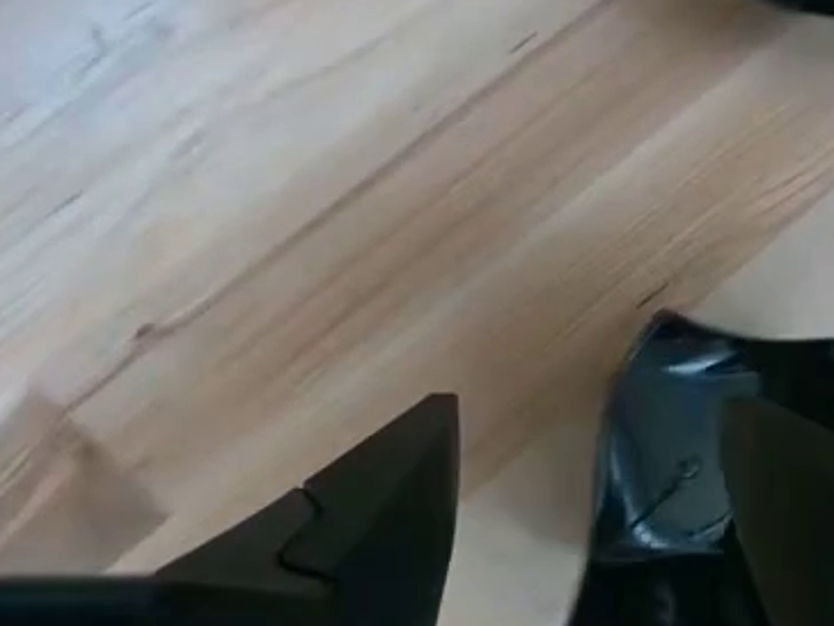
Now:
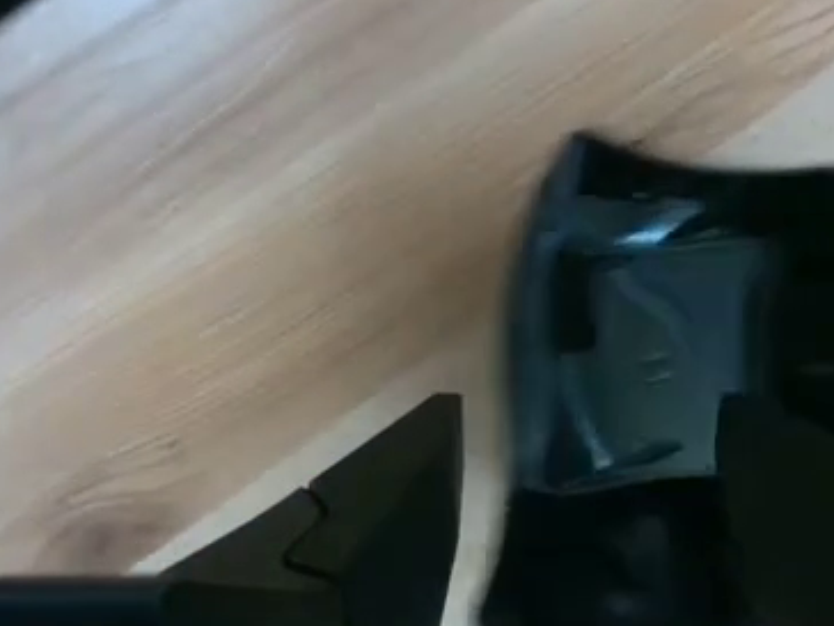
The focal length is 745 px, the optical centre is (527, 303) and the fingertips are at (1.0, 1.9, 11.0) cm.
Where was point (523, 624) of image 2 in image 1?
out of view
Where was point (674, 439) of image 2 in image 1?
[700, 525]
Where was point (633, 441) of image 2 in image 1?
[669, 524]
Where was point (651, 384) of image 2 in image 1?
[685, 479]
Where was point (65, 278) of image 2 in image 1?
[247, 428]
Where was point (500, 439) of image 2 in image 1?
[584, 529]
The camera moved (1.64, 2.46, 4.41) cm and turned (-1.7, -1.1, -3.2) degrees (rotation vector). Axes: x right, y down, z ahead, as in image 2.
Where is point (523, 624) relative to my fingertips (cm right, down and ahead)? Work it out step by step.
Match in image 1: out of view, so can't triangulate
Depth ≈ 12.3 cm
Right of the camera = (x - centre x) · depth / focal length = (523 - 527) · 12.3 / 745 = -0.1 cm
Down from the camera = (y - centre y) · depth / focal length = (624 - 303) · 12.3 / 745 = 5.3 cm
Offset = (right, down, depth) - fingertips = (-0.1, 5.3, 12.3) - (1.0, 1.9, 11.0) = (-1.1, 3.4, 1.3) cm
Between the fingers? no
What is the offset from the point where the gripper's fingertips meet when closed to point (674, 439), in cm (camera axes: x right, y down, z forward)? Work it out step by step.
Match in image 1: (700, 525)
Lens distortion: small
Corrected for the turn = (700, 525) rotated by (1.7, 1.1, 3.2) degrees = (702, 512)
Disparity in y = 512 - 439 = 73 px
Pixels from centre = 512 - 303 = 209 px
Depth = (focal length · move down - pixels from centre · move ahead) / disparity = (745 · 2.46 - 209 · 4.41) / 73 = (1832.7 - 921.69) / 73 = 911.01 / 73 = 12.5 cm
Right of the camera = (x - centre x) · depth / focal length = (674 - 527) · 12.5 / 745 = 2.5 cm
Down from the camera = (y - centre y) · depth / focal length = (439 - 303) · 12.5 / 745 = 2.3 cm
Offset = (right, down, depth) - fingertips = (2.5, 2.3, 12.5) - (1.0, 1.9, 11.0) = (1.5, 0.4, 1.5) cm
Between the fingers? maybe
